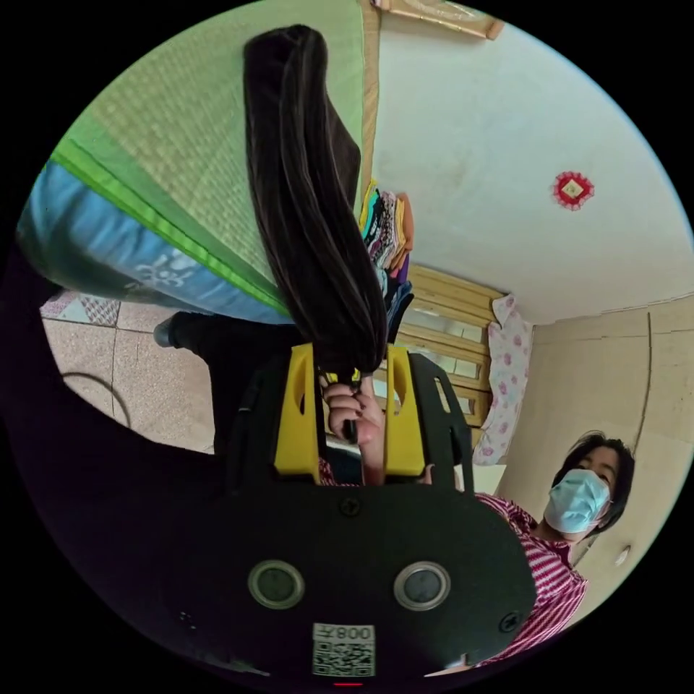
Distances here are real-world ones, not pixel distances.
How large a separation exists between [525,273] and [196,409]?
8.578 ft

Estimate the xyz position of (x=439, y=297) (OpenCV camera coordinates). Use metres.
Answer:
(0.851, -0.534, 1.785)

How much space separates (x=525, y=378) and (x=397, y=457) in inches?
100.81

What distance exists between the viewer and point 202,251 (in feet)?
0.479

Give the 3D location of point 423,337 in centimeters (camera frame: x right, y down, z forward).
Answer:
(68.8, -15.4, 182.6)

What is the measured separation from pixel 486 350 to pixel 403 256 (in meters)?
1.384

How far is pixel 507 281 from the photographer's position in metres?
1.551

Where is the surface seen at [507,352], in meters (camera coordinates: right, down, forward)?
(1.619, -0.014, 1.716)

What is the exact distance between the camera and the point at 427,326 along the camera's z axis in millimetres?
1835

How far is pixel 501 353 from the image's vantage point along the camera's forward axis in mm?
1715

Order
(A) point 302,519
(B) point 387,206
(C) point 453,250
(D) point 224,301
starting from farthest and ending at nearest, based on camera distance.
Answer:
(C) point 453,250 > (B) point 387,206 > (D) point 224,301 > (A) point 302,519

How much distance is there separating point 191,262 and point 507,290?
2433 mm

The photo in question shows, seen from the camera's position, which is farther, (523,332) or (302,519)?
(523,332)

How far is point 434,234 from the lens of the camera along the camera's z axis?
1311 mm

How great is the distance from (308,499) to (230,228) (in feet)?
0.785

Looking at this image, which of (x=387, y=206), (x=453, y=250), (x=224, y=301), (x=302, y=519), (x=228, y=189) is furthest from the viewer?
(x=453, y=250)

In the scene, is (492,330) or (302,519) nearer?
(302,519)

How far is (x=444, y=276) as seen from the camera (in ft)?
5.862

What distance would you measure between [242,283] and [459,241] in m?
1.634

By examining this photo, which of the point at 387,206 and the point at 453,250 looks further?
the point at 453,250

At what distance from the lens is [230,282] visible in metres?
0.213

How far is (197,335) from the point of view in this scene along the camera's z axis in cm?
48.8

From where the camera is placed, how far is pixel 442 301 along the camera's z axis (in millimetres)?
1784
